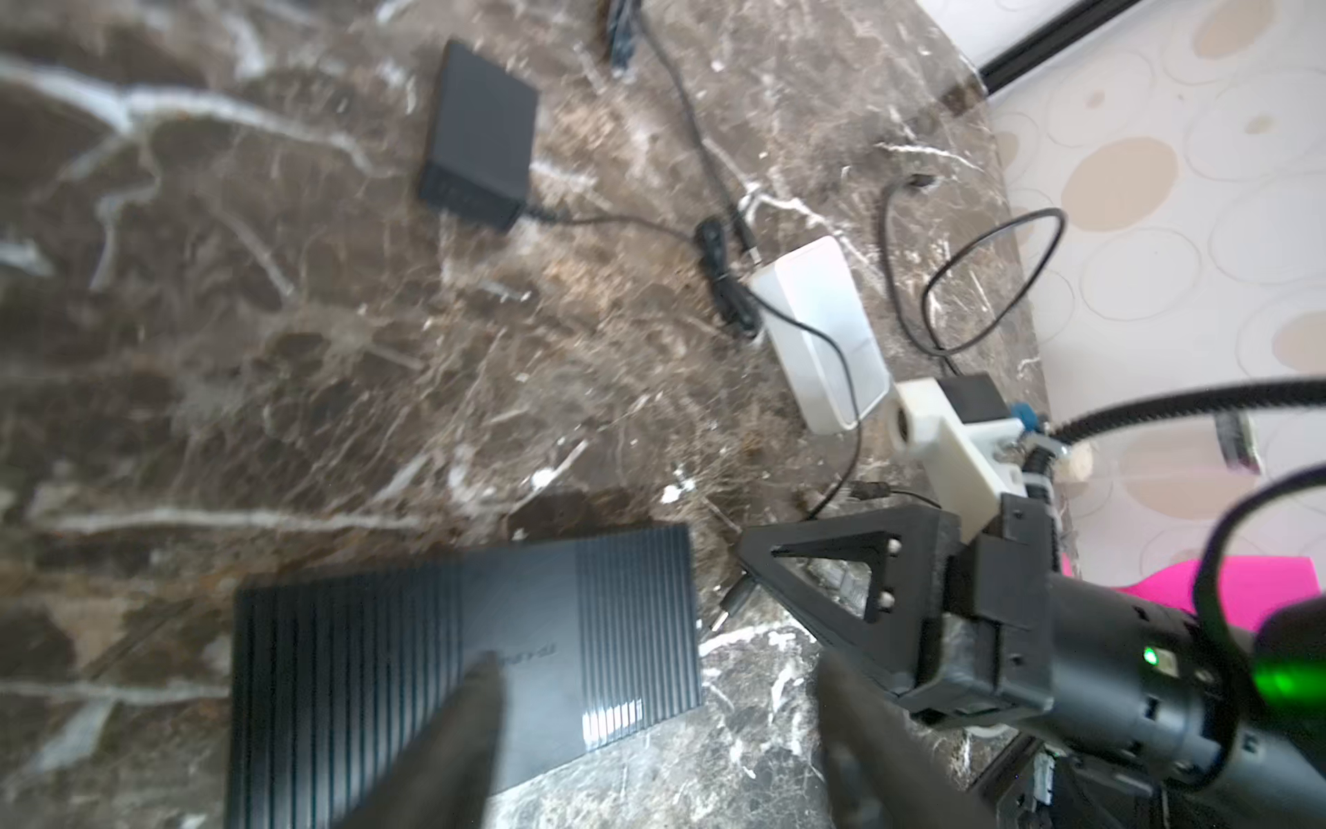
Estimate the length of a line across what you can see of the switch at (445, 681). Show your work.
Real span ≈ 13.6 cm
Endpoints: (232, 717), (696, 639)
Apparent span = √((696 − 232)² + (717 − 639)²) = 471 px
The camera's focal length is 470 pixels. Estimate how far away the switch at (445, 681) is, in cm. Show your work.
Distance from the camera = focal length × real span ÷ apparent span = 470 × 13.6 ÷ 471 = 13.6 cm
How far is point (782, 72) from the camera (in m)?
0.34
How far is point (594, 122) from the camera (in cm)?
22.7
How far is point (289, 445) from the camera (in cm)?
14.0
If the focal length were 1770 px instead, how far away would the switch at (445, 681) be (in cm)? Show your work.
Distance from the camera = focal length × real span ÷ apparent span = 1770 × 13.6 ÷ 471 = 51.1 cm
